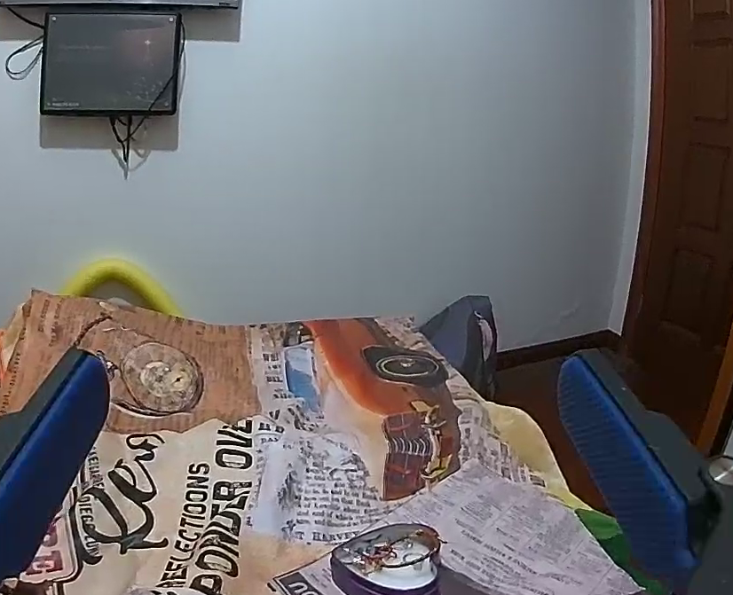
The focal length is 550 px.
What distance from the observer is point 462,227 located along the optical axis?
1904mm

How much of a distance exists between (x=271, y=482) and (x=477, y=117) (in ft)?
5.127

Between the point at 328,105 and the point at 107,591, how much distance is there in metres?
1.477

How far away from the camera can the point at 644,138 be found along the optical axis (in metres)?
2.069

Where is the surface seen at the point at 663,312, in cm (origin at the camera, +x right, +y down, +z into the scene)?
(125.8, 11.0, 208.4)

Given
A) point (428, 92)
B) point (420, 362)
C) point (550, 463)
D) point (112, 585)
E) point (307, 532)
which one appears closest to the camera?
point (112, 585)

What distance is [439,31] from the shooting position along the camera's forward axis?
1.642 m

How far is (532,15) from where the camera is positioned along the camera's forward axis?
175.3 cm

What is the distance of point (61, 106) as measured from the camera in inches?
48.51

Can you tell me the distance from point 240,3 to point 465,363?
1286mm

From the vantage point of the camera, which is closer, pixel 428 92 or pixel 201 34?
pixel 201 34

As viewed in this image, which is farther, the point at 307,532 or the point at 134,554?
the point at 307,532

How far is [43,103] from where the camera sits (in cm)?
121.0

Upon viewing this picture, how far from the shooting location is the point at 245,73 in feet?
4.798

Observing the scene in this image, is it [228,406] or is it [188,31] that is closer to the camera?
[228,406]

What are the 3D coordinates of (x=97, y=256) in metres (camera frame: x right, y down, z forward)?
(-0.790, -0.098, 1.468)

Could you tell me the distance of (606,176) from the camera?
2.121 m

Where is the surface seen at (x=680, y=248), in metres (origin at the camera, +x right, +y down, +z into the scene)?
(1.284, -0.148, 1.967)

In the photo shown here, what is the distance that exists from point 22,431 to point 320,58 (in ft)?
5.356

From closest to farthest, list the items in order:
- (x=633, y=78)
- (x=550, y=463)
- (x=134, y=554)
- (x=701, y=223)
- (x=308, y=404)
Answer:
(x=134, y=554) → (x=550, y=463) → (x=308, y=404) → (x=701, y=223) → (x=633, y=78)

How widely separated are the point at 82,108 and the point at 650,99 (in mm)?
2151

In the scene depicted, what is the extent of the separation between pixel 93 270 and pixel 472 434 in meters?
1.211

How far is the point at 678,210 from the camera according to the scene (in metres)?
1.956
